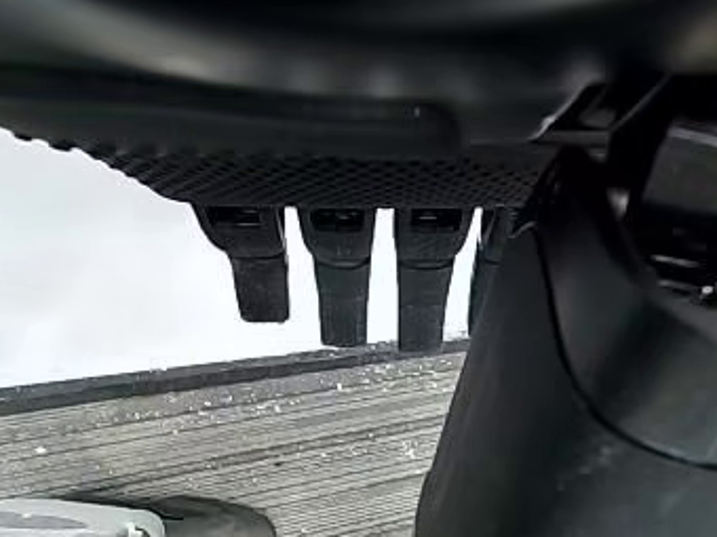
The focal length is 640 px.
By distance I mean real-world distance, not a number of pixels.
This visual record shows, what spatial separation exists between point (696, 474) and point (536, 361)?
0.016m

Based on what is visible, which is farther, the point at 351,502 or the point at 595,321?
the point at 351,502

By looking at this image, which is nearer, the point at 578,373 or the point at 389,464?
the point at 578,373

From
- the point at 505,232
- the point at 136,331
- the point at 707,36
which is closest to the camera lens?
the point at 707,36

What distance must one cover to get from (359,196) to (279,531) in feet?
1.761

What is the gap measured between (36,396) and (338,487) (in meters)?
0.268

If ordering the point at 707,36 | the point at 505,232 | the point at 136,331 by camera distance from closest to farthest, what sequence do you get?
the point at 707,36, the point at 505,232, the point at 136,331

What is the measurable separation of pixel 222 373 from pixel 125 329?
0.103 metres

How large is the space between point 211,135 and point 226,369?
1.778 feet

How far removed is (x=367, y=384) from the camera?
2.009 ft

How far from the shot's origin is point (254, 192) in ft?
0.306

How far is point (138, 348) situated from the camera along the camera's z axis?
543 mm

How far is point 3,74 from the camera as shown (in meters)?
0.058

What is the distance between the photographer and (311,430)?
58.9cm

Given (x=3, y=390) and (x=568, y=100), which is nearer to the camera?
(x=568, y=100)

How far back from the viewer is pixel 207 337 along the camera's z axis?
1.828 feet

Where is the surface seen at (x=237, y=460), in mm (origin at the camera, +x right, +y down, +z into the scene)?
(-107, 171, 569)

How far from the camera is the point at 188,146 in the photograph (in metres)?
0.066

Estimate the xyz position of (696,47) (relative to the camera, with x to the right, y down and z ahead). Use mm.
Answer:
(27, -18, 51)

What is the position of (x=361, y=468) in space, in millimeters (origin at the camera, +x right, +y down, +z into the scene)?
(3, 189, 595)

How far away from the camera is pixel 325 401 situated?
0.598 metres

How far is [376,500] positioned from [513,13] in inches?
23.29

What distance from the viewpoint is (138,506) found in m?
0.544
